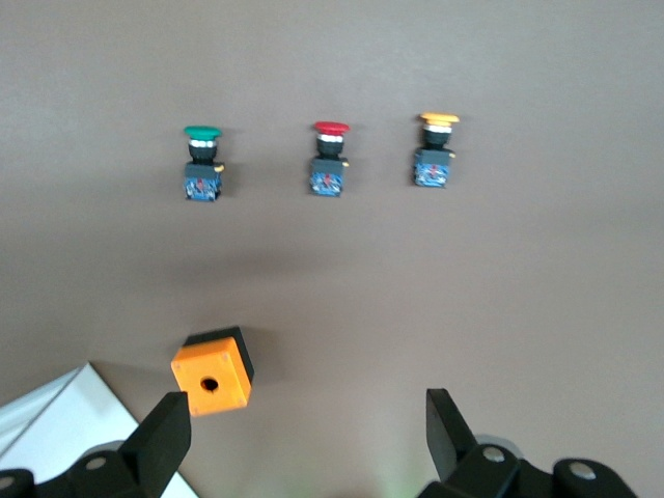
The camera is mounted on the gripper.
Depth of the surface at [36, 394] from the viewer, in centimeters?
52.4 cm
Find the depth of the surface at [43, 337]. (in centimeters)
52.1 cm
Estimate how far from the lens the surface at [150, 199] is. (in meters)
0.468 m
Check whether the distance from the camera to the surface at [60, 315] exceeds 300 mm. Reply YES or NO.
YES
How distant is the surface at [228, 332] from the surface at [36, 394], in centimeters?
27.1 cm
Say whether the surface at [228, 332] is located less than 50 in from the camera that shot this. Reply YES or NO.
YES
